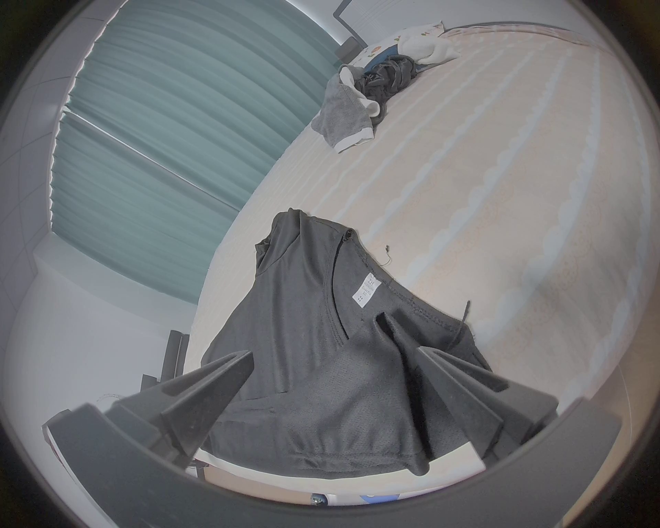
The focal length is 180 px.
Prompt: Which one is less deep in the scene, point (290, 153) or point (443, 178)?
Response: point (443, 178)

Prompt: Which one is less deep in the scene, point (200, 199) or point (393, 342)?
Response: point (393, 342)

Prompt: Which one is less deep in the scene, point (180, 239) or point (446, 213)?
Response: point (446, 213)

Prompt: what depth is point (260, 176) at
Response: about 141.8 cm

